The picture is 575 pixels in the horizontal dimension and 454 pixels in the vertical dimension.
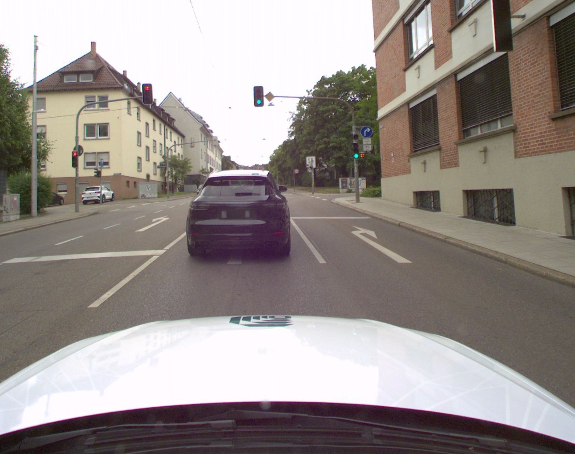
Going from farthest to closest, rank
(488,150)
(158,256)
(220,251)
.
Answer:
(488,150)
(158,256)
(220,251)

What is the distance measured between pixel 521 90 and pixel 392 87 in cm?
888

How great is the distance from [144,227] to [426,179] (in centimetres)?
1051

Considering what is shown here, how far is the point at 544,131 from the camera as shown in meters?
8.83

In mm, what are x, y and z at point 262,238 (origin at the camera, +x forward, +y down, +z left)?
(6600, 169, 475)

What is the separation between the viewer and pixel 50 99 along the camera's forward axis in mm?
34573

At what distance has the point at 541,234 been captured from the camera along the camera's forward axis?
8.74m

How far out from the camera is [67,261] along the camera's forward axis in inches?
279

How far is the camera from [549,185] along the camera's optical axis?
29.0ft

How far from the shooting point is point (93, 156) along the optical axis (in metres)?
35.4

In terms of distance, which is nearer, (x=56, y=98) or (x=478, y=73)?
(x=478, y=73)

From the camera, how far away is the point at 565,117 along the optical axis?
8.20 m

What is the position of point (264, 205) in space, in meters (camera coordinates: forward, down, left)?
(6.68, -0.38, 0.44)

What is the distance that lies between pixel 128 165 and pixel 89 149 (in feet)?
13.2

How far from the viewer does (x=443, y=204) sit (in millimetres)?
13765

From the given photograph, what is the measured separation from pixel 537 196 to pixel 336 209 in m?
8.87

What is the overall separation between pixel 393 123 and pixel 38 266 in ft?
51.5

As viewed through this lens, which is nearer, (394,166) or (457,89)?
(457,89)

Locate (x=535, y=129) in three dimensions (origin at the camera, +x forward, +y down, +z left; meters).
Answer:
(9.07, -2.27, -5.70)

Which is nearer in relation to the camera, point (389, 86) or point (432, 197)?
point (432, 197)

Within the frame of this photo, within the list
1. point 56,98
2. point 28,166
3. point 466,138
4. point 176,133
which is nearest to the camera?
point 466,138

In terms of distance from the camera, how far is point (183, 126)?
216ft

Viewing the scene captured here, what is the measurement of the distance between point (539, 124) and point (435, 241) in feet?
11.6
